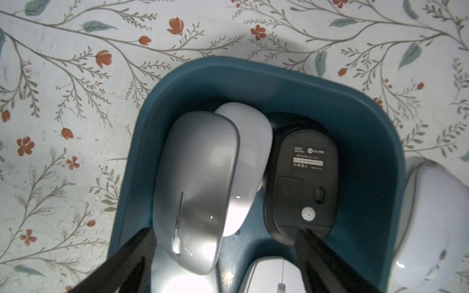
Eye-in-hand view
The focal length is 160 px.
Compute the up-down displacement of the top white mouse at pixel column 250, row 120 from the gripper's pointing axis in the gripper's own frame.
4.5 cm up

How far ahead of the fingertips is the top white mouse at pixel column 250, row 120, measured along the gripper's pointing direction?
6.3 cm

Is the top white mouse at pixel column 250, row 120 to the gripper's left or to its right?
right

